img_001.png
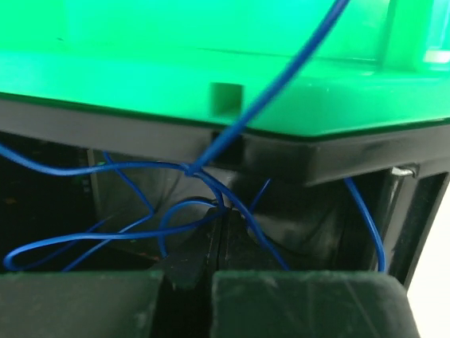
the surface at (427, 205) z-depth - 3.8 inches
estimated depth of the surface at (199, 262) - 3.2 inches
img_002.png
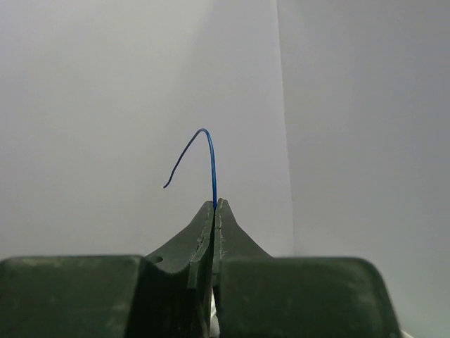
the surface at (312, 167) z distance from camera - 34.0 inches
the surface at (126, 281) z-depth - 1.3 inches
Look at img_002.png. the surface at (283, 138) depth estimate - 36.7 inches
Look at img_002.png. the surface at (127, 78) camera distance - 25.8 inches
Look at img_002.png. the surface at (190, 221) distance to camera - 32.1 inches
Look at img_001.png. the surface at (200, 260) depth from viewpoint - 3.3 inches
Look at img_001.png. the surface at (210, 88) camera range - 2.6 inches
